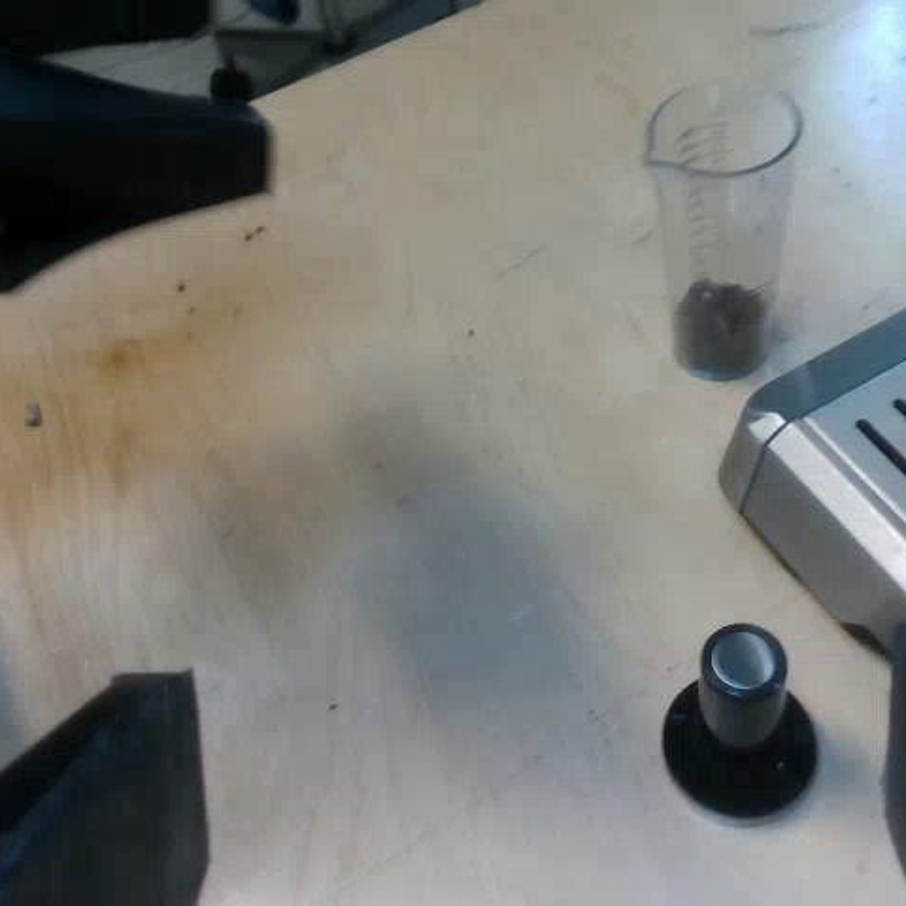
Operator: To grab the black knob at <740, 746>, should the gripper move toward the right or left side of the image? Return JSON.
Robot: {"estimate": "right"}
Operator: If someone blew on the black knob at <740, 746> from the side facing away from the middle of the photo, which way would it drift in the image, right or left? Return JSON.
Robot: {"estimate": "left"}
